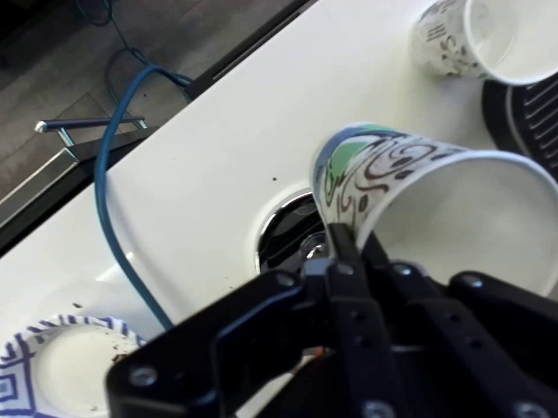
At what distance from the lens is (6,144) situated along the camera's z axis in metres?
1.176

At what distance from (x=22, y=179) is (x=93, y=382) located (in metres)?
1.000

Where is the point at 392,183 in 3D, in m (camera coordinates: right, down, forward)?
(0.040, -0.009, 0.153)

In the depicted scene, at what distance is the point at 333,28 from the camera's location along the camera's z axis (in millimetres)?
370

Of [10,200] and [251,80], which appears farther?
[10,200]

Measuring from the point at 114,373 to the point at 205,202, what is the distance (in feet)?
1.002

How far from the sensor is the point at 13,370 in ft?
1.200

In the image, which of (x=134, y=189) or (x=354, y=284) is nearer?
(x=354, y=284)

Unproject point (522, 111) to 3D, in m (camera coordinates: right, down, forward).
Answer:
(0.210, -0.084, 0.373)

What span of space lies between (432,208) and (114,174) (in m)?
0.275

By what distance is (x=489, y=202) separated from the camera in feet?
0.619

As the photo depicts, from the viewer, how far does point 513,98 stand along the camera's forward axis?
36.8 cm

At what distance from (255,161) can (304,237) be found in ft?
0.274

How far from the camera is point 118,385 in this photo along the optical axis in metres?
0.082

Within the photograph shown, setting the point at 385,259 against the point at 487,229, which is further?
the point at 487,229

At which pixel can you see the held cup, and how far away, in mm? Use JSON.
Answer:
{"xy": [377, 175], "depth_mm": 165}

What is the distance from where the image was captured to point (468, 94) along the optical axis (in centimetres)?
40.0

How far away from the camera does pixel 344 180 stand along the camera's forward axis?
0.190 meters
